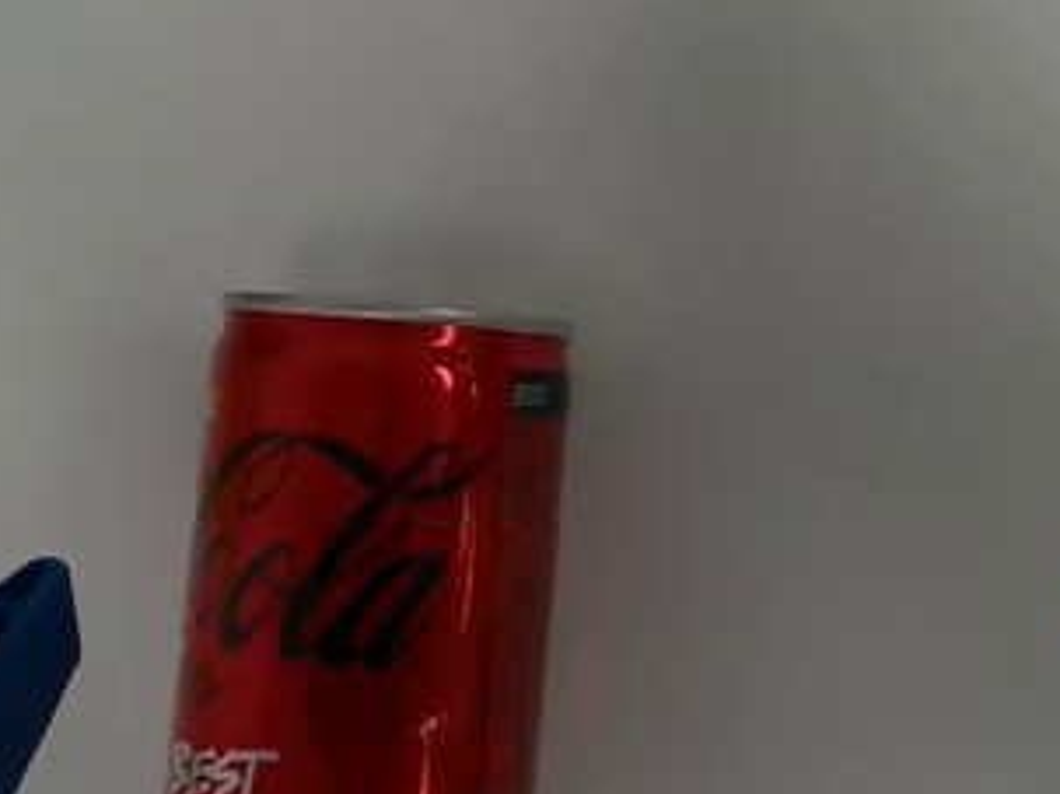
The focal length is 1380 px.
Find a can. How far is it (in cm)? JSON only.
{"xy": [351, 764], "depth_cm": 17.7}
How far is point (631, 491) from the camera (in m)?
0.224
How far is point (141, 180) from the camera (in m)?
0.249
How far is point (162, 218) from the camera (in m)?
0.248
